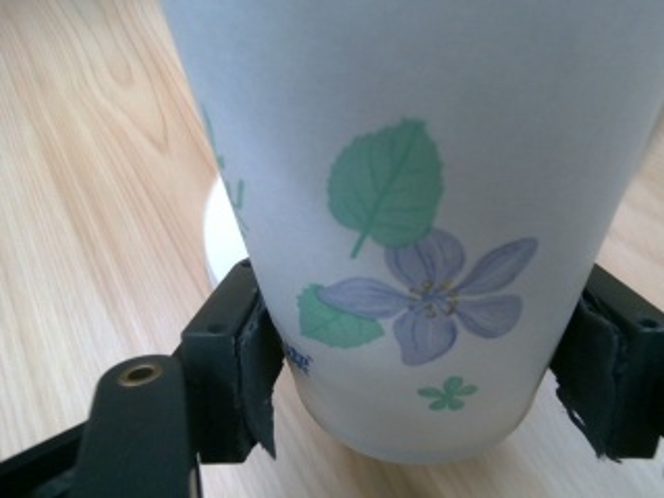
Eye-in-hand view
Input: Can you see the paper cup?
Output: yes
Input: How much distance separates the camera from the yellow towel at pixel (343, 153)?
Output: No yellow towel in view, so I can't say.
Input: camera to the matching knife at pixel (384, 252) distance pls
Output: I don't see a matching knife.
